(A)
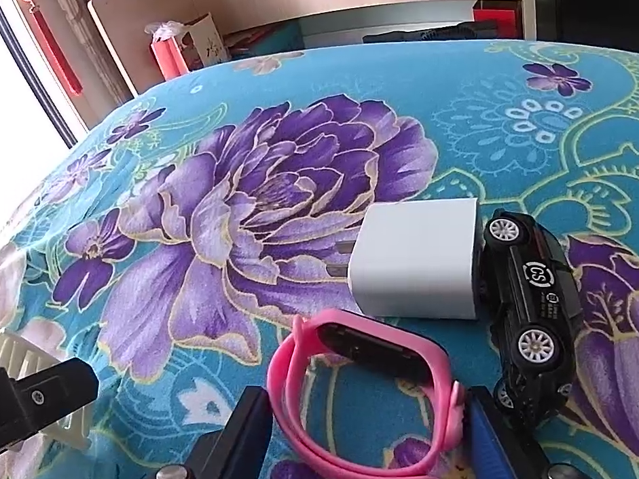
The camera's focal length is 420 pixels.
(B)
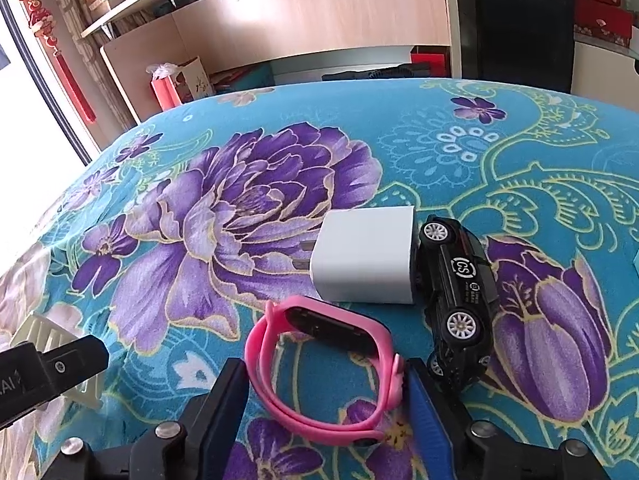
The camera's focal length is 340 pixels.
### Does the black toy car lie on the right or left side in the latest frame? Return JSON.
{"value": "right"}

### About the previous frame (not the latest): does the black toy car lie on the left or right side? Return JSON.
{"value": "right"}

